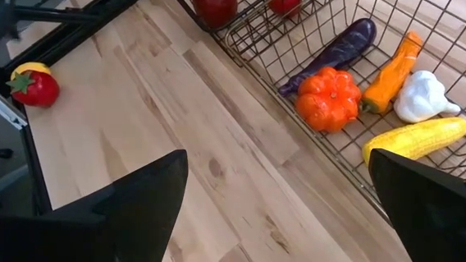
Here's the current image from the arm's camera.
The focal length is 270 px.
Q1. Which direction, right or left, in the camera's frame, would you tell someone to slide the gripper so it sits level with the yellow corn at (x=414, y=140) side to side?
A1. Right

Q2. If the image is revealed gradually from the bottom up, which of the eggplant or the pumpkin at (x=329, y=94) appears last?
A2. The eggplant

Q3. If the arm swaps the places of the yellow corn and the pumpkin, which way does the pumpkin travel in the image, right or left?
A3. Right

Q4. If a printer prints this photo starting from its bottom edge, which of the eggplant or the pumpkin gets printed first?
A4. The pumpkin

